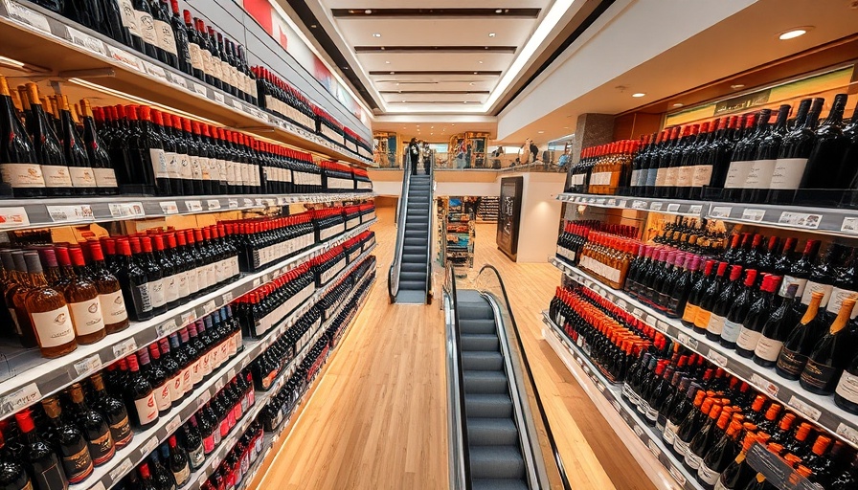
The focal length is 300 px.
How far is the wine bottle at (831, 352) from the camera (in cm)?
117.3
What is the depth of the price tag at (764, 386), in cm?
130.0
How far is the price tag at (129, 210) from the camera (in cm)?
113.1
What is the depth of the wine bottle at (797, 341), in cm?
127.1
